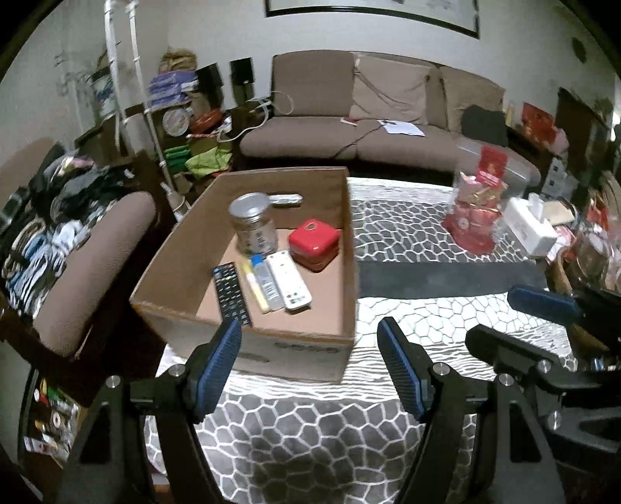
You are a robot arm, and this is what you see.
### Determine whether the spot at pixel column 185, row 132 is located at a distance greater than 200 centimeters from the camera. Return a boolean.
False

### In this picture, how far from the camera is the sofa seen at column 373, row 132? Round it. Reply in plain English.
Roughly 103 centimeters.

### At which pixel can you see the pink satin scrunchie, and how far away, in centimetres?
I can't spot any pink satin scrunchie.

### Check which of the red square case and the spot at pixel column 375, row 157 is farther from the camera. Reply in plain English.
The spot at pixel column 375, row 157, by depth.

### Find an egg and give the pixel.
I can't spot any egg.

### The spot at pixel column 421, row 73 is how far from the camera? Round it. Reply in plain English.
108 centimeters.

